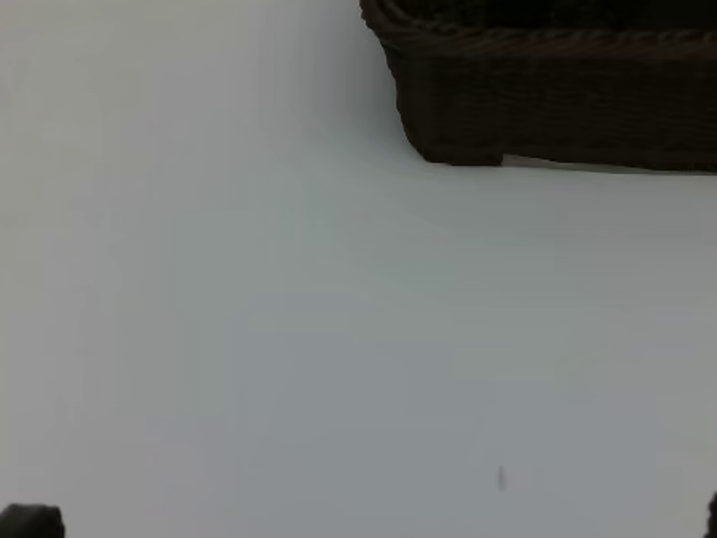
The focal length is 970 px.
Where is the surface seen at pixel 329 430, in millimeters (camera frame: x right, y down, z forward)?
(-13, 72, 429)

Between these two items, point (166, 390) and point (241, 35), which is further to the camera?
point (241, 35)

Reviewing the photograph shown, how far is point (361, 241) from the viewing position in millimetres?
503

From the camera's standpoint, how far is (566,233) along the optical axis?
51.1cm

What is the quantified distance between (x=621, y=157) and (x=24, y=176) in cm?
32.2

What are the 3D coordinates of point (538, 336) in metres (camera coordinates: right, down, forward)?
(0.087, 0.032, 0.466)

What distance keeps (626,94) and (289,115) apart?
190mm

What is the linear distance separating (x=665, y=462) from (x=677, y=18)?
288mm

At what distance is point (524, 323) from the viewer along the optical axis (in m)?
0.471

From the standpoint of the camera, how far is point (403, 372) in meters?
0.450

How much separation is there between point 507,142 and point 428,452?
0.184m

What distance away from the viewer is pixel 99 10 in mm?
624

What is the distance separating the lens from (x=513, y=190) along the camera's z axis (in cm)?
53.1

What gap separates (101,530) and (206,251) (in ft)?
0.510

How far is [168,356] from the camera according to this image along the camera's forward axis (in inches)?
17.79

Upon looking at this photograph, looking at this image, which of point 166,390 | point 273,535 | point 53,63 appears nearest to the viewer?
point 273,535

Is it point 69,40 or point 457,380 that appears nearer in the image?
point 457,380

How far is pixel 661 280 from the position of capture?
49.2 cm

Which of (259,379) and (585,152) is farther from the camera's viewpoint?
(585,152)

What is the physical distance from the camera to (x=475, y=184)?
533mm

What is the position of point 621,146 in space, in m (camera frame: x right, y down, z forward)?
(0.140, -0.065, 0.520)

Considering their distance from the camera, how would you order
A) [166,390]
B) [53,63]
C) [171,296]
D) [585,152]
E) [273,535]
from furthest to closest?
[53,63] > [585,152] > [171,296] > [166,390] > [273,535]

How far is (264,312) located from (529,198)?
16.1cm
